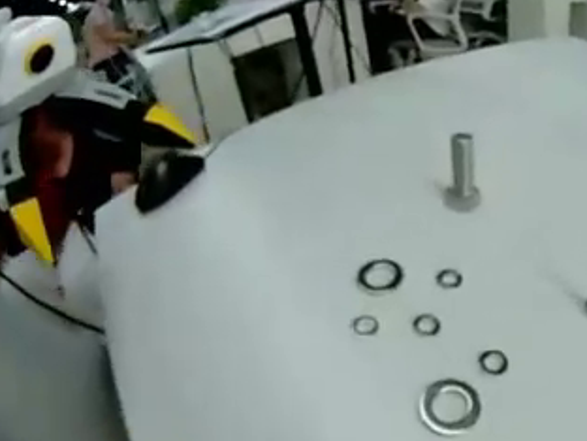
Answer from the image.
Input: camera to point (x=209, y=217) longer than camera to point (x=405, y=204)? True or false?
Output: True.
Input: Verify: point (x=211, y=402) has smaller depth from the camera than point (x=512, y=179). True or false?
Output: True.
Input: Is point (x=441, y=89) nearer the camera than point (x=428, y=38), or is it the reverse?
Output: point (x=441, y=89)
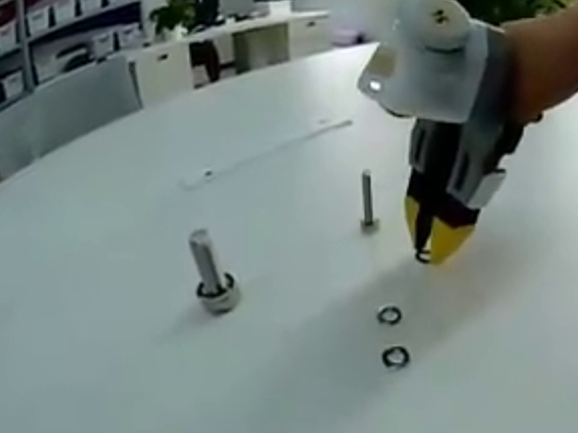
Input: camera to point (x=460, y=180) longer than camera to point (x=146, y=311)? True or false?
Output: False.
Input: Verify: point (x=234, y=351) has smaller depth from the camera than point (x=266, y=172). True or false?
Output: True.
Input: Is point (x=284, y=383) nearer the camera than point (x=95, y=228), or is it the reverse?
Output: point (x=284, y=383)
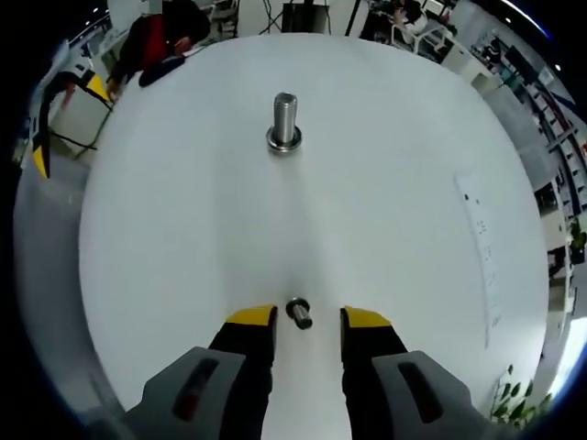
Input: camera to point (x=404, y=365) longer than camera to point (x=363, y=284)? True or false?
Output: False.
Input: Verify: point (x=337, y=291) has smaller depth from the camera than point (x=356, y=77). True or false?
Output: True.
